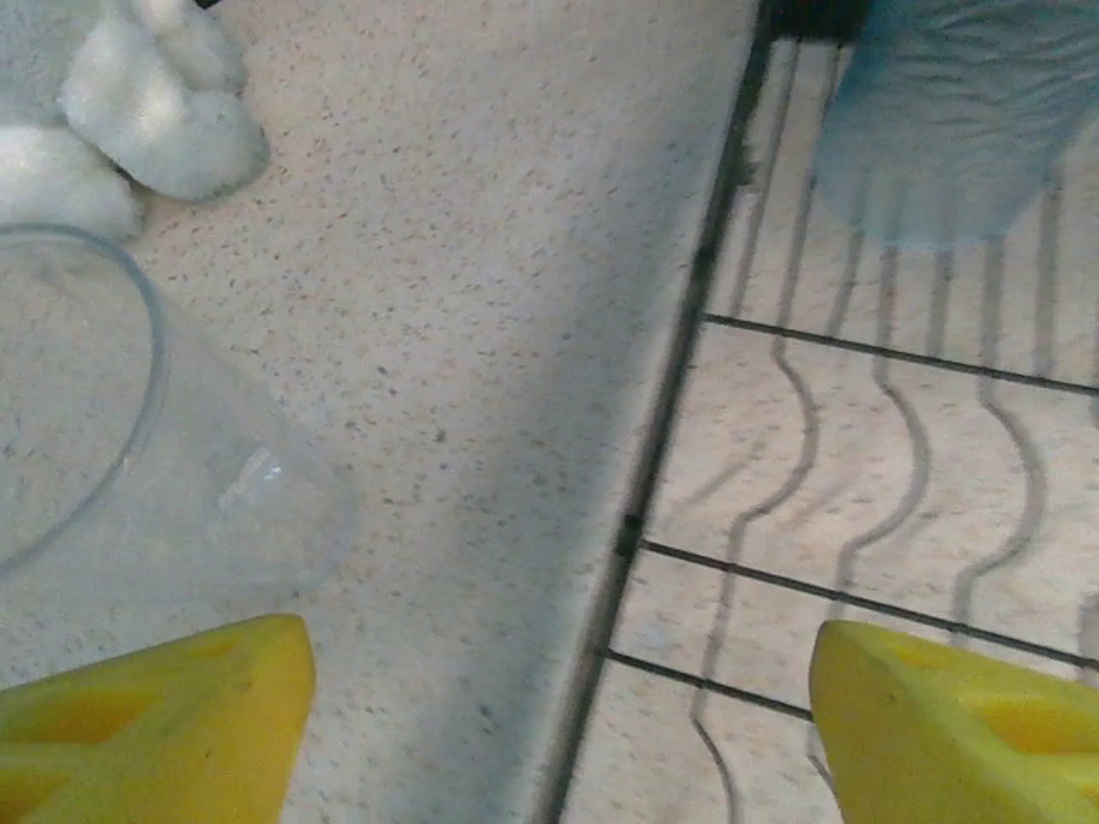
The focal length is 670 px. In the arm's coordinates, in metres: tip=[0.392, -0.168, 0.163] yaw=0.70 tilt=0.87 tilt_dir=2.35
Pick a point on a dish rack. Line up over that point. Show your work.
Dish rack: at (989, 330)
Spot straight below the gripper: (599, 675)
Gap right in the image ≈ 0.159 m
Gap up in the image ≈ 0.129 m
Image right, in the arm's axes = (cos(yaw), sin(yaw)) = (cos(0.70), sin(0.70)) = (0.765, 0.644)
Image up, in the arm's axes = (-sin(yaw), cos(yaw)) = (-0.644, 0.765)
Move = gap right × image right + gap up × image up = 0.159 × (0.765, 0.644) + 0.129 × (-0.644, 0.765) = (0.039, 0.201) m
Target = tip + move = (0.392, -0.168) + (0.039, 0.201) = (0.431, 0.033) m
Length of the move = √(0.039² + 0.201²) = 0.205 m
Lined up before the move (within 0.02 m)? 0.205 ≥ 0.02, so no
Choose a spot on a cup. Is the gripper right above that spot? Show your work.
Cup: at (158, 479)
Spot straight below the gripper: (599, 675)
Gap right in the image ≈ -0.090 m
Gap up in the image ≈ 0.036 m
Image right, in the arm's axes = (cos(yaw), sin(yaw)) = (cos(0.70), sin(0.70)) = (0.765, 0.644)
Image up, in the arm's axes = (-sin(yaw), cos(yaw)) = (-0.644, 0.765)
Move = gap right × image right + gap up × image up = -0.090 × (0.765, 0.644) + 0.036 × (-0.644, 0.765) = (-0.092, -0.030) m
Target = tip + move = (0.392, -0.168) + (-0.092, -0.030) = (0.300, -0.198) m
Length of the move = √((-0.092)² + (-0.030)²) = 0.097 m
Lined up (within 0.02 m)? 0.097 ≥ 0.02, so no
